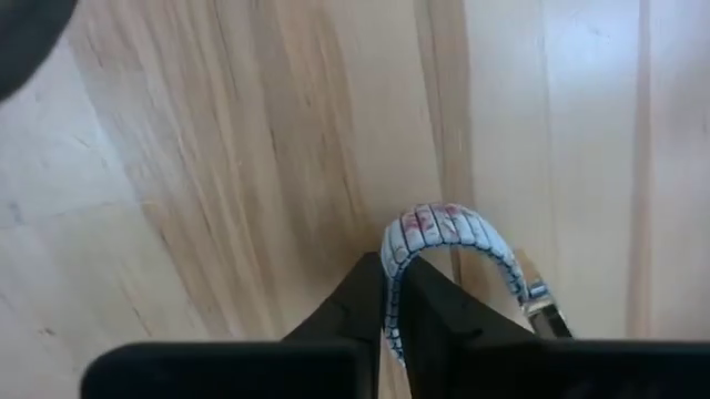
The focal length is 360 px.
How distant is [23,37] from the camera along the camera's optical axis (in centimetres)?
8.1

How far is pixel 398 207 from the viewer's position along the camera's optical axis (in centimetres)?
11.5

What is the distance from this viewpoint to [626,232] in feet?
0.472

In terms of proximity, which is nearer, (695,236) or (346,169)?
(346,169)

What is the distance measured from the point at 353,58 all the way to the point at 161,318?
92mm

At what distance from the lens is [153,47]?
0.089 meters

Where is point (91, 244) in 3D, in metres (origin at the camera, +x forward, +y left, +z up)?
(0.093, 0.070, -0.011)

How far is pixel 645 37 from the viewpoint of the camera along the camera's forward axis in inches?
5.06

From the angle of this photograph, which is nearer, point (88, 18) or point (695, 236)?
point (88, 18)

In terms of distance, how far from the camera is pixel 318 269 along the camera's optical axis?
0.367ft

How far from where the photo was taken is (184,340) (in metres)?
0.105

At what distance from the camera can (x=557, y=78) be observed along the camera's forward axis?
122 millimetres

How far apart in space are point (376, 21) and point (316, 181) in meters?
0.049

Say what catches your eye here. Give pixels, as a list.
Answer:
- band [444,226]

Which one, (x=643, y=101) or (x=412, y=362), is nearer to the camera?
(x=412, y=362)

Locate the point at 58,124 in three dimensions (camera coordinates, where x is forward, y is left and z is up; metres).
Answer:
(0.087, 0.073, 0.019)

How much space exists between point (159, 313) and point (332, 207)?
0.189 feet

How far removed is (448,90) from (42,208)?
4.56 inches
